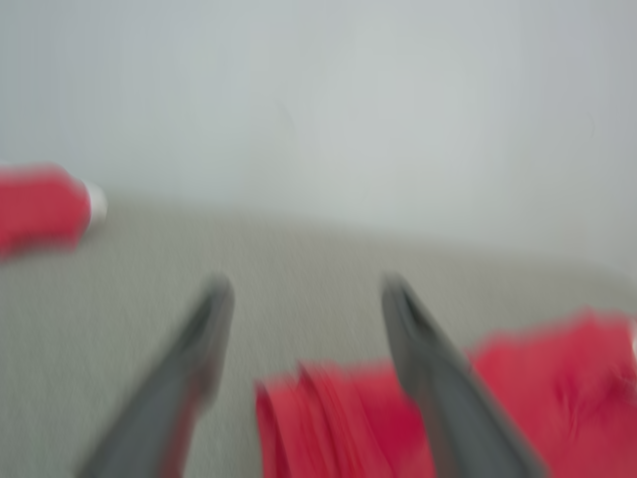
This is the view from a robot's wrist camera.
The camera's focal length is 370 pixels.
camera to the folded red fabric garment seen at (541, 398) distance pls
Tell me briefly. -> Roughly 25.7 cm.
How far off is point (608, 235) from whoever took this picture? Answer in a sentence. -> It's roughly 88.7 cm from the lens.
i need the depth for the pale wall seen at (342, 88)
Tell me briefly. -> 57.2 cm.
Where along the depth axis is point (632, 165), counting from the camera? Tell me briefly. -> 78.9 cm.
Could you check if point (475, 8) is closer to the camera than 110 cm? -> yep
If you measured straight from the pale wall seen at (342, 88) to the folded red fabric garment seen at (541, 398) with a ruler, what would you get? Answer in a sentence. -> The distance is about 47.7 cm.
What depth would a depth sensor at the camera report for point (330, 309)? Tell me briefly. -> About 29.9 cm.
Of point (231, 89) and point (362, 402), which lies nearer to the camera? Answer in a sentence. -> Point (362, 402) is closer.
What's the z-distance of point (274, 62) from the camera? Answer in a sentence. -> The depth is 53.0 cm.
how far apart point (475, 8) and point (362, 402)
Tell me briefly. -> Looks like 59.3 cm.
